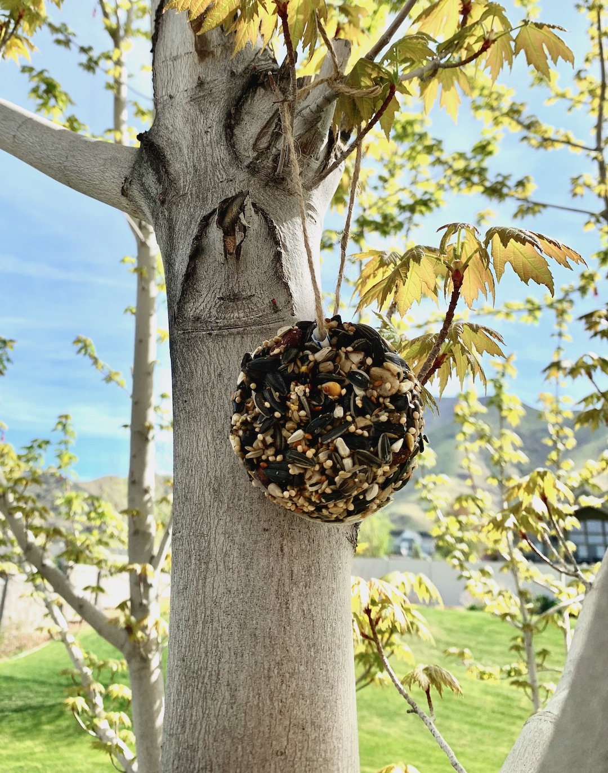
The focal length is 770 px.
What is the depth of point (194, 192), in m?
0.388
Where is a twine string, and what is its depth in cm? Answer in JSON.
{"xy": [302, 216], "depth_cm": 33.7}
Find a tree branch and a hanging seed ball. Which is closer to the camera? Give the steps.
Tree branch: at (320, 103), depth ≈ 36.7 cm
Hanging seed ball: at (328, 421), depth ≈ 32.7 cm
Depths: 32.7 < 36.7
Closer to the camera: hanging seed ball
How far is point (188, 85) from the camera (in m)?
0.407
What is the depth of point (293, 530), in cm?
34.6
